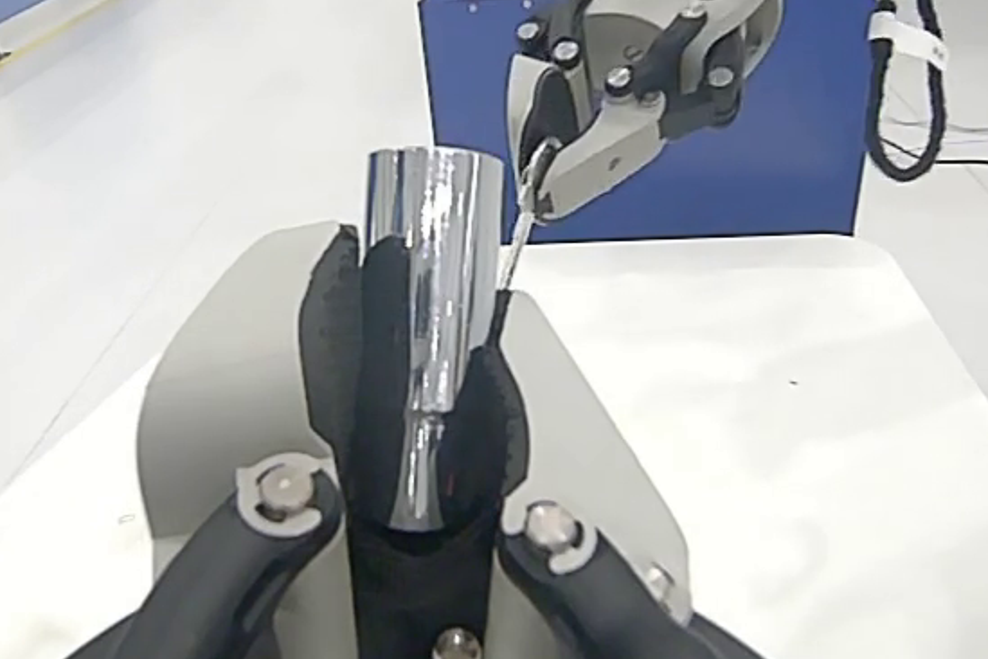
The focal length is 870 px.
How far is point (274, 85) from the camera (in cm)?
339.9
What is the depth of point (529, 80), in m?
0.30
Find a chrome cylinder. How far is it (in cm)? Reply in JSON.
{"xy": [436, 206], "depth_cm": 11.2}
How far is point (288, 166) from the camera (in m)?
2.66
